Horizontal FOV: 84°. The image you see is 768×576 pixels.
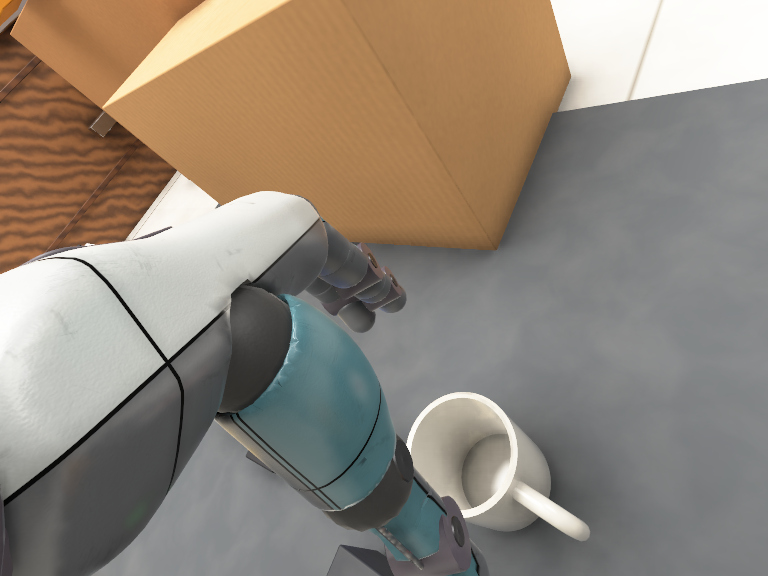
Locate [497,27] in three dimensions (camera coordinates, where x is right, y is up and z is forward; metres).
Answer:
(0.108, 0.247, 0.402)

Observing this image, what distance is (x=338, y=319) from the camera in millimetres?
531

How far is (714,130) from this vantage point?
38.7 centimetres

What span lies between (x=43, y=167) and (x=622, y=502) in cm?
136.9

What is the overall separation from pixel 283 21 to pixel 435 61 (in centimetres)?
12.0

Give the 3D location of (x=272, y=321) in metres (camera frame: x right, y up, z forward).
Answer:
(-0.025, -0.008, 0.096)

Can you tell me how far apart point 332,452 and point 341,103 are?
31.6 cm

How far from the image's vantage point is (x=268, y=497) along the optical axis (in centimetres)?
44.4

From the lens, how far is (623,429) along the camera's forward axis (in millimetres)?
303

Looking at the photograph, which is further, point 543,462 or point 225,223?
point 543,462

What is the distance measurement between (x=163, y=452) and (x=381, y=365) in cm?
38.7

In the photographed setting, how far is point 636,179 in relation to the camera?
40.4 cm

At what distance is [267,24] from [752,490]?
0.44 meters

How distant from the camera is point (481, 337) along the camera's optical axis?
1.331ft

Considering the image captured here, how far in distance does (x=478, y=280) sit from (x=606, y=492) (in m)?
0.22

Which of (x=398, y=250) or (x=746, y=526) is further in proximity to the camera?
(x=398, y=250)

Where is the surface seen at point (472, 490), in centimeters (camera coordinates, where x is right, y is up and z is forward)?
(6.8, -15.6, 32.7)

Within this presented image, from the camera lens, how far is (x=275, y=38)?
31.9 cm

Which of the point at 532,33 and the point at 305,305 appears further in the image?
the point at 532,33

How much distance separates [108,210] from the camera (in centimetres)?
118.9

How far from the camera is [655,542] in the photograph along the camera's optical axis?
10.34 inches

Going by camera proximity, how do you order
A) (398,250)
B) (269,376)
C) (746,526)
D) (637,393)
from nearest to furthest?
(269,376) → (746,526) → (637,393) → (398,250)

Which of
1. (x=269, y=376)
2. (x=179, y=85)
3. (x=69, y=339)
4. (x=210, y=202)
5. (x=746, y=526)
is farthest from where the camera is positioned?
(x=210, y=202)
